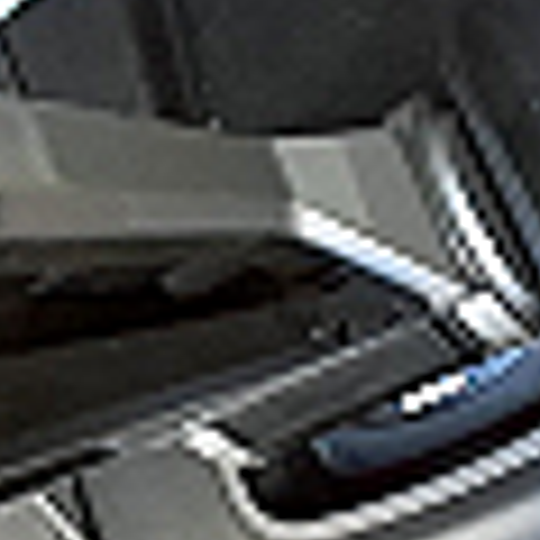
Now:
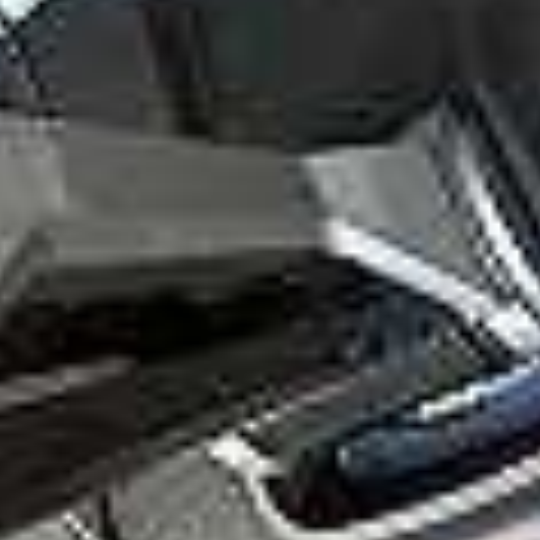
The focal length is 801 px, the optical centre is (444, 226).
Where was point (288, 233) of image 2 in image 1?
[250, 215]
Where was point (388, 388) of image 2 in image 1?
[362, 379]
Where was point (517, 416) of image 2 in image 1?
[498, 407]
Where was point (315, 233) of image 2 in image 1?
[279, 215]
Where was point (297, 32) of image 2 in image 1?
[280, 28]
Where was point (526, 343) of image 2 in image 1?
[498, 334]
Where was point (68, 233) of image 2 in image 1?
[20, 206]
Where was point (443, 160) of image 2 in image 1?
[417, 151]
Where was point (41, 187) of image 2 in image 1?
out of view
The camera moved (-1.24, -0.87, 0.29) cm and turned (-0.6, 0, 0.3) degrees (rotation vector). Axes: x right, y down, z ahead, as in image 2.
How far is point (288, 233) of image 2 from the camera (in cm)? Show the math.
Match in image 1: (250, 215)
Lens distortion: small
With the camera's turn undone = (250, 215) rotated by (0.6, 0, -0.3) degrees = (250, 208)
Shift in x = 250 - 288 = -38 px
Pixels from centre = 250 - 444 = -194 px
Depth = (focal length · move right - pixels from centre · move ahead) / shift = (801 · (-1.24) - (-194) · 0.29) / (-38) = (-993.24 - (-56.26)) / (-38) = -936.98 / (-38) = 24.7 cm
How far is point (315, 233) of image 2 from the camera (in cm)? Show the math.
Match in image 1: (279, 215)
Lens distortion: small
With the camera's turn undone = (279, 215) rotated by (0.6, 0, -0.3) degrees = (279, 207)
Shift in x = 279 - 315 = -36 px
Pixels from centre = 279 - 444 = -165 px
Depth = (focal length · move right - pixels from centre · move ahead) / shift = (801 · (-1.24) - (-165) · 0.29) / (-36) = (-993.24 - (-47.85)) / (-36) = -945.39 / (-36) = 26.3 cm
